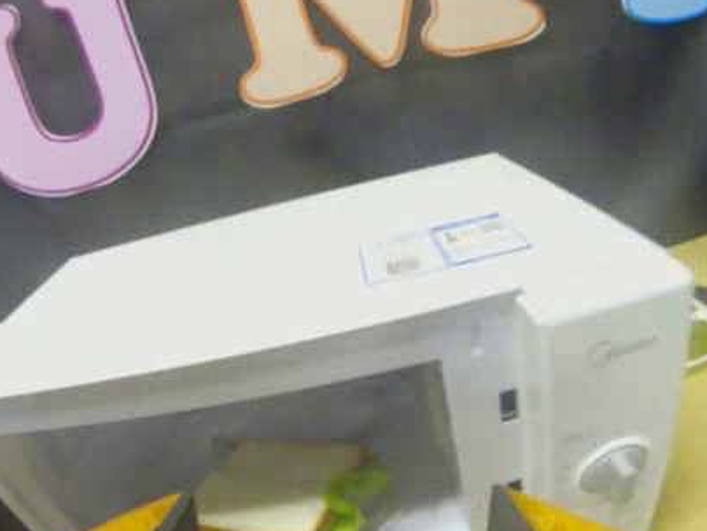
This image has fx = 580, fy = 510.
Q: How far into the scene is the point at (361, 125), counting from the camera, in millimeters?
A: 630
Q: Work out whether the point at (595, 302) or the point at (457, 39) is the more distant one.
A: point at (457, 39)
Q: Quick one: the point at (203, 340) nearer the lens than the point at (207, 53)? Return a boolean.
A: true
